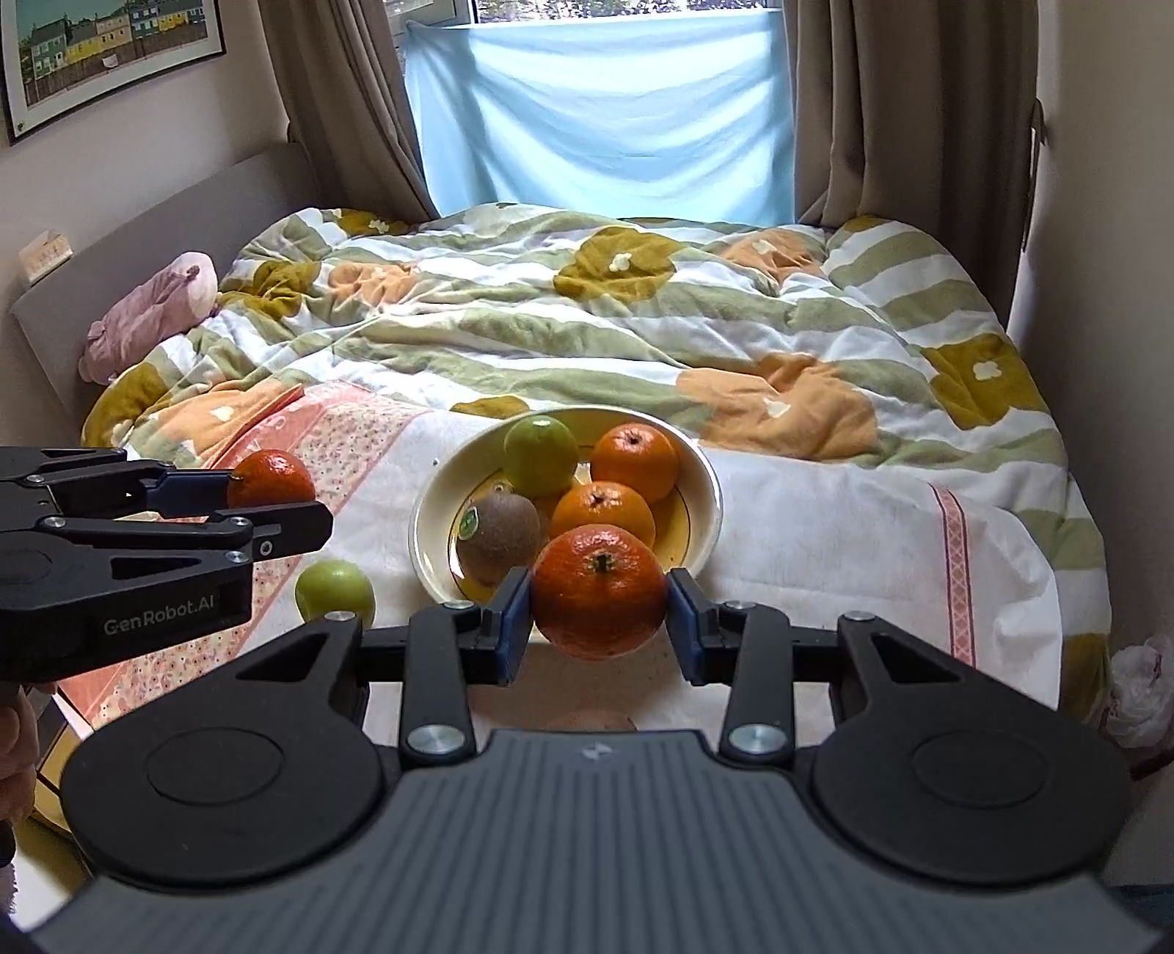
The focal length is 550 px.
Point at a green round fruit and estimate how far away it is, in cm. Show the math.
Location: (540, 456)
Opposite edges: (539, 415), (542, 498)
Size in pixels = √((542 − 539)² + (498 − 415)²) = 83 px
Actual size ≈ 5.7 cm
Distance from the camera = focal length × actual size ÷ size in pixels = 550 × 5.7 ÷ 83 = 37.8 cm
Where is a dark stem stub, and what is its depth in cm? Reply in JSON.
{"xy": [603, 563], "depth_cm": 12.4}
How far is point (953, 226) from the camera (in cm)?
103.5
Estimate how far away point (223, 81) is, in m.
1.100
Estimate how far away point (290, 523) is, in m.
0.160
